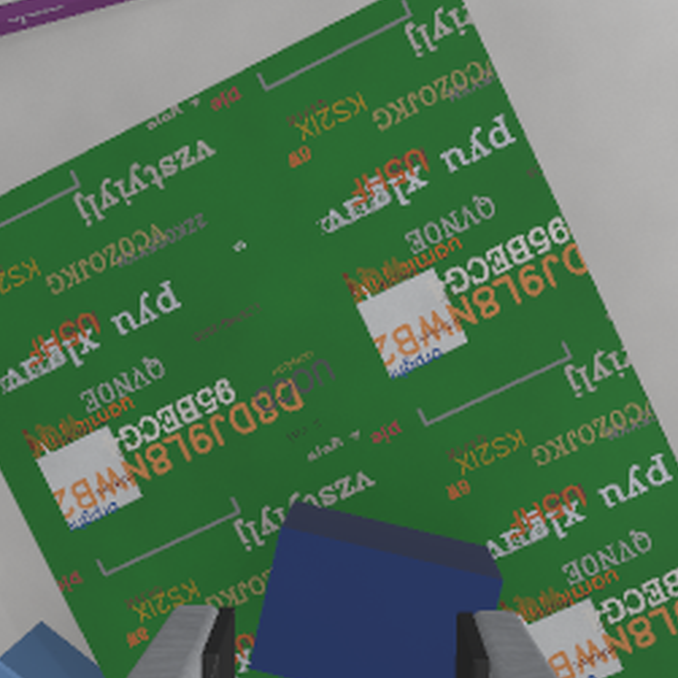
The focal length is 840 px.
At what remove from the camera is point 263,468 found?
22.1cm

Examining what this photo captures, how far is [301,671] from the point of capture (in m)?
0.194

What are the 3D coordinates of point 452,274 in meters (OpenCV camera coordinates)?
(0.029, -0.016, 0.217)

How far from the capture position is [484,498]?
21.8 centimetres

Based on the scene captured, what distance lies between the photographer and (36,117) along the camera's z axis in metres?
0.255

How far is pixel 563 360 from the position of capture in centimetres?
21.6

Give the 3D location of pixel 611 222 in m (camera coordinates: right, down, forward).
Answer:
(0.079, -0.033, 0.247)

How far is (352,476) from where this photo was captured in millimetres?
220

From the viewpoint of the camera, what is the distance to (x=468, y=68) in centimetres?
21.6

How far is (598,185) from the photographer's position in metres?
0.247
